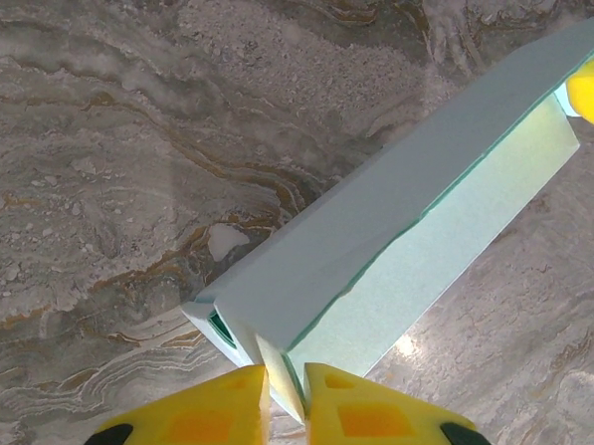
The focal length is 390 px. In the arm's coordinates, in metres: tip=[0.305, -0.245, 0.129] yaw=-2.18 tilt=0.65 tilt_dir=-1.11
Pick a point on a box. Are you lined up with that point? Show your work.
Box: pixel (385, 209)
Spot straight below the gripper: (211, 334)
Gap right in the image ≈ 0.028 m
Gap up in the image ≈ 0.044 m
Image right, in the arm's axes = (cos(yaw), sin(yaw)) = (cos(-2.18), sin(-2.18)) = (-0.572, -0.820)
Image up, in the arm's axes = (-sin(yaw), cos(yaw)) = (0.820, -0.572)
Move = gap right · image right + gap up · image up = 0.028 · (-0.572, -0.820) + 0.044 · (0.820, -0.572) = (0.020, -0.048) m
Target = tip + move = (0.305, -0.245) + (0.020, -0.048) = (0.325, -0.293) m
Length of the move = √(0.020² + (-0.048)²) = 0.052 m
Lined up (within 0.02 m)? 0.052 ≥ 0.02, so no
